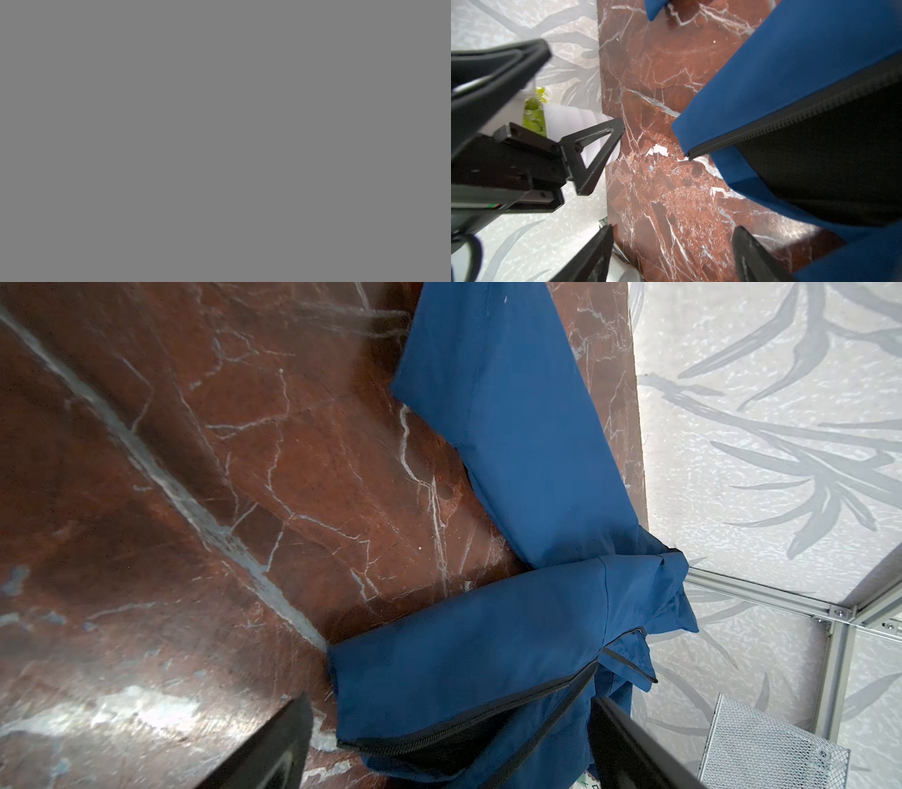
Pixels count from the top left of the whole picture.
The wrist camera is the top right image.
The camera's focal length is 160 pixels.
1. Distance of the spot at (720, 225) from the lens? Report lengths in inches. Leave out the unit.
6.3
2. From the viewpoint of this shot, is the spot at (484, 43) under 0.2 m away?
no
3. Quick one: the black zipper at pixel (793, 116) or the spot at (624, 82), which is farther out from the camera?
spot at (624, 82)
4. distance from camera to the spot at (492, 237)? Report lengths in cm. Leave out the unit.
32.5
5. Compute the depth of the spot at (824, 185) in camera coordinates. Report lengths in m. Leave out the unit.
0.096
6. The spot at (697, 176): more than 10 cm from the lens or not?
yes
